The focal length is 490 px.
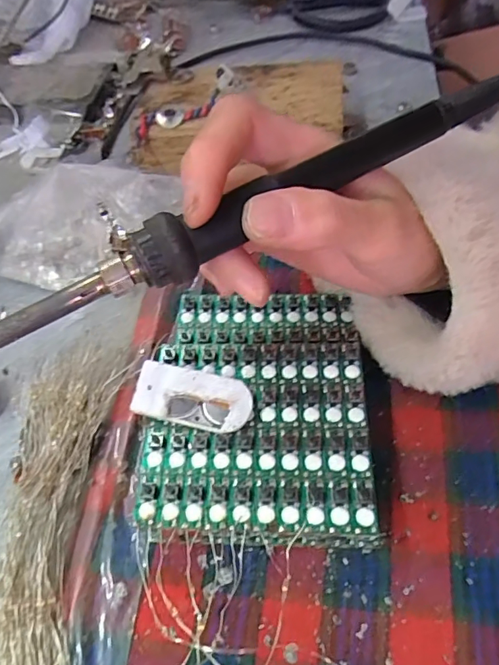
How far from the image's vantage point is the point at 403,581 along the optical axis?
19.4 centimetres

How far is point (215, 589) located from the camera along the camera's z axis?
7.75 inches

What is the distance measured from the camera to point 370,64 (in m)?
0.45

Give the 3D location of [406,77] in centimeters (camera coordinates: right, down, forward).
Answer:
(13.2, -21.4, 43.0)

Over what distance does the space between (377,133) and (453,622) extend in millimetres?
186

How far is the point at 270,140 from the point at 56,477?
16.8 cm

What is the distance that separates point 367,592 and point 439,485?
58 millimetres

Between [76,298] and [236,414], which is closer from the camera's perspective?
[76,298]

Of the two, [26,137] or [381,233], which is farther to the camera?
[26,137]

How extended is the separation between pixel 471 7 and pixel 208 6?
1.50 metres

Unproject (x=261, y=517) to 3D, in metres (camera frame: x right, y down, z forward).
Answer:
(0.005, 0.073, 0.185)

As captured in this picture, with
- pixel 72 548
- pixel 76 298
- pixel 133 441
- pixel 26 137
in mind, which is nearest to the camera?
pixel 76 298

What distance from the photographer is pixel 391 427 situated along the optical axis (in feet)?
0.77

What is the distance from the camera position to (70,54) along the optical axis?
49.0 centimetres

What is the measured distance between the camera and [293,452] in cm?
20.1

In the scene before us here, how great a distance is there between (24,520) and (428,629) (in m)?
0.17

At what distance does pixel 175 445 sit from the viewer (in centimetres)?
20.5

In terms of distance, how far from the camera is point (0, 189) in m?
0.38

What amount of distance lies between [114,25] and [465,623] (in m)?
0.59

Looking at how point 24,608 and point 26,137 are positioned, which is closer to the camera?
point 24,608

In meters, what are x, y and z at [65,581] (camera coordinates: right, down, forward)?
(-0.079, 0.107, 0.200)

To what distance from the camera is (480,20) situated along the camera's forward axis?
165.5cm

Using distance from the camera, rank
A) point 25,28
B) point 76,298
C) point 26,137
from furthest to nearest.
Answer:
point 25,28, point 26,137, point 76,298
